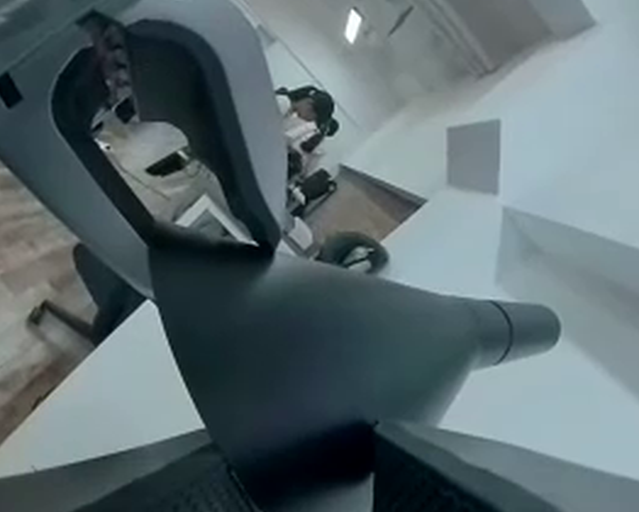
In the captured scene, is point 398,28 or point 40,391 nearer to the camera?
point 40,391

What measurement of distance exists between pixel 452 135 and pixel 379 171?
1.740m

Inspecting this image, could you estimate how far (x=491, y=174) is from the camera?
941 mm

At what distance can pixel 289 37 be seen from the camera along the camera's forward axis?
18.552 feet

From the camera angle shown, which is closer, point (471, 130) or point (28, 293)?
point (471, 130)

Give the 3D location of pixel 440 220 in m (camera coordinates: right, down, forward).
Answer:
(0.363, -0.106, 1.076)

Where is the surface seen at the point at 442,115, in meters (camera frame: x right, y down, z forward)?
(1.003, -1.142, 2.807)

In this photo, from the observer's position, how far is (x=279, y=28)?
562.2cm

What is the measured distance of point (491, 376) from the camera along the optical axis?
0.727m

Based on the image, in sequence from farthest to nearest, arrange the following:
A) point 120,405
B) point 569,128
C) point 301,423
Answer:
point 569,128 > point 120,405 > point 301,423

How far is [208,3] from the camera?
11.5cm

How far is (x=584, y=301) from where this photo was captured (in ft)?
2.211

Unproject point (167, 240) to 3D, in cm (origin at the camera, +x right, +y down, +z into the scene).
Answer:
(-5.3, -0.5, 12.3)

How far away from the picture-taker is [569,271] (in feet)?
2.504

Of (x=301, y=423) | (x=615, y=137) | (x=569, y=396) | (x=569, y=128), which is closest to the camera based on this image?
(x=301, y=423)

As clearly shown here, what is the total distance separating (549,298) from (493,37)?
280.0cm

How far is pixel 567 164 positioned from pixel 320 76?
18.808 ft

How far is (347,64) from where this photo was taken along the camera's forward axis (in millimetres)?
5692

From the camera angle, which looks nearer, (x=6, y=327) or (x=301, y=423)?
(x=301, y=423)

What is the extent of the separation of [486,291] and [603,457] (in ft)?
1.847

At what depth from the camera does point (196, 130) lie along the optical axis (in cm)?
14.7

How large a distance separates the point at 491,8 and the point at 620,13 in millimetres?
2173

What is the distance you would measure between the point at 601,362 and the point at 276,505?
0.693 m
